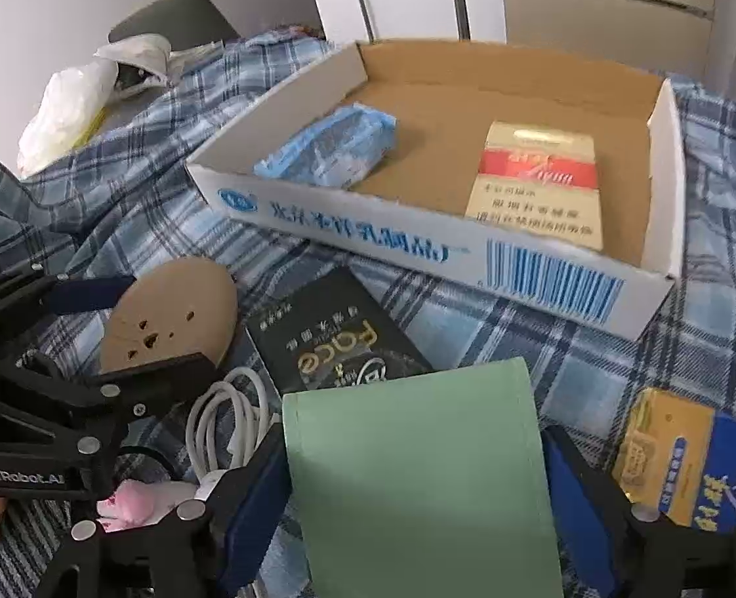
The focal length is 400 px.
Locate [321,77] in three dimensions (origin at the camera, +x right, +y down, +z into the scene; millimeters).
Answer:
(-39, -165, 267)

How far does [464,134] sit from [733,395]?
0.20 m

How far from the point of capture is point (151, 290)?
7.31 inches

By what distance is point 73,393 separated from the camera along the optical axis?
0.368 ft

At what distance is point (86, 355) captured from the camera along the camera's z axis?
0.653 ft

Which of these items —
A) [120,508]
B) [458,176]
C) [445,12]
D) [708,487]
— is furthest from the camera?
[445,12]

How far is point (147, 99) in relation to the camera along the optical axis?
0.39m

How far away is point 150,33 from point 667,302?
117.0cm

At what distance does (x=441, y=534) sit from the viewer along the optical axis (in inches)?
3.45

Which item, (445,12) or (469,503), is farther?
(445,12)

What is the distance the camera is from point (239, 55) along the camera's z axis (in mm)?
364

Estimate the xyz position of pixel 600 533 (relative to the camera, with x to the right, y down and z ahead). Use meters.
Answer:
(0.044, 0.045, 0.059)

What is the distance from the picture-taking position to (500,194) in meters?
0.15

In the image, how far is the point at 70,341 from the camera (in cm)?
20.9

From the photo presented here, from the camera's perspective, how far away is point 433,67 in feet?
0.88

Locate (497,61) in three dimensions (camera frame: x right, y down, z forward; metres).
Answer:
(0.085, -0.168, 0.236)

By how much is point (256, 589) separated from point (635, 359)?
15.7cm

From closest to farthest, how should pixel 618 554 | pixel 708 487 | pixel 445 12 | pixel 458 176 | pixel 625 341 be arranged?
1. pixel 618 554
2. pixel 708 487
3. pixel 625 341
4. pixel 458 176
5. pixel 445 12

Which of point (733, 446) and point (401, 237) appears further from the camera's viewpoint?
point (401, 237)

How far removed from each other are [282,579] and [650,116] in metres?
0.32

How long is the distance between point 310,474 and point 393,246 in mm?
97

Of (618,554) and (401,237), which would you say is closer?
(618,554)

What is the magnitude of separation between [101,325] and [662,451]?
11.10 inches
